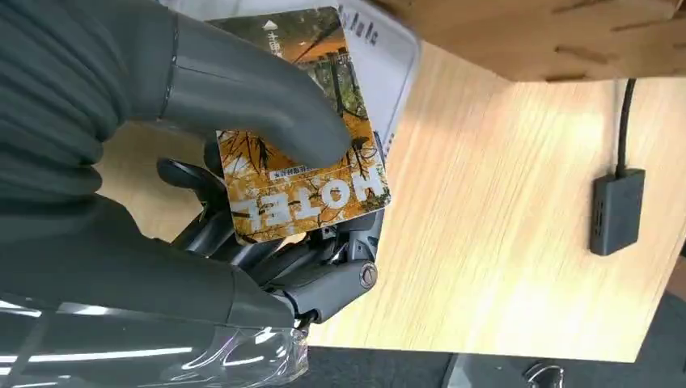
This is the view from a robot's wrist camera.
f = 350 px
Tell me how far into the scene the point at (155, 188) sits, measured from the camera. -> 18.3 cm
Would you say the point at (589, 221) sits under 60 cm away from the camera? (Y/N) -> Y
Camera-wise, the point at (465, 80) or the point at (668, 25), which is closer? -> the point at (668, 25)
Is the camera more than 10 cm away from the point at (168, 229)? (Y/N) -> Y
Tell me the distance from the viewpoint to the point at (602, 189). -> 30.0 cm
